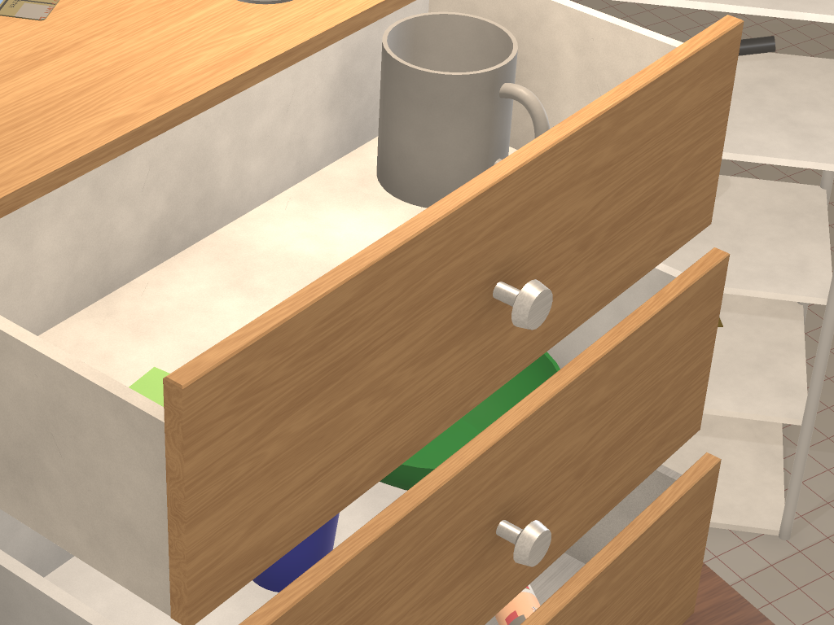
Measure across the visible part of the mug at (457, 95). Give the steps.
Physical span ≈ 9.6 cm
Edge pixels: (378, 128), (515, 72)
Span in the image = sqrt((515 - 378)^2 + (128 - 72)^2) = 148 px
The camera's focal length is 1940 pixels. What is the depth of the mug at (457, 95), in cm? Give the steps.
Distance = focal length * physical span / span in the image = 1940 * 9.6 / 148 = 125.8 cm
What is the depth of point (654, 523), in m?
1.294
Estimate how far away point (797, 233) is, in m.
2.716
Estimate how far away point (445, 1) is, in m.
1.312
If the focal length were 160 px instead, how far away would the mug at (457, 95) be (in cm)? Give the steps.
Distance = focal length * physical span / span in the image = 160 * 9.6 / 148 = 10.4 cm
